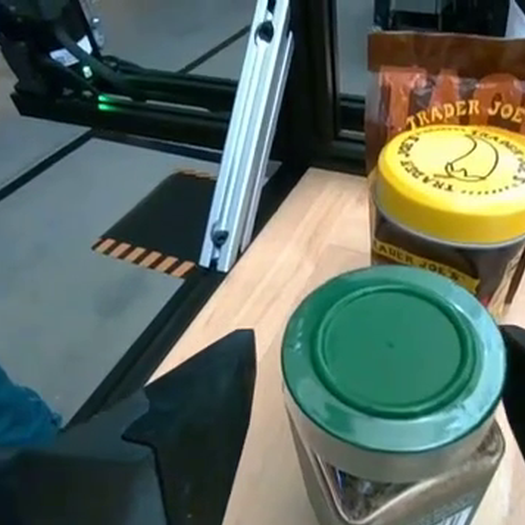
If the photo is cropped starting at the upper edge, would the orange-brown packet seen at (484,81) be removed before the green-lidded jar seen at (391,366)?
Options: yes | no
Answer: yes
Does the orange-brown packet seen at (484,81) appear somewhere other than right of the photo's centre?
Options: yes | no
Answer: no
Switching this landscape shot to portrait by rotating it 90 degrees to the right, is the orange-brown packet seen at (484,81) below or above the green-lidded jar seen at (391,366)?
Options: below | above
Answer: below
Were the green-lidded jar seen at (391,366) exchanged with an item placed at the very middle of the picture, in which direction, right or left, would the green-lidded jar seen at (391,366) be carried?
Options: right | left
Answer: left
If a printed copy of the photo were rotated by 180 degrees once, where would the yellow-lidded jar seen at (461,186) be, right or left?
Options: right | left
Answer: left
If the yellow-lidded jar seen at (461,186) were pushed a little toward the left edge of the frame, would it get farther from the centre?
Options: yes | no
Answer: no
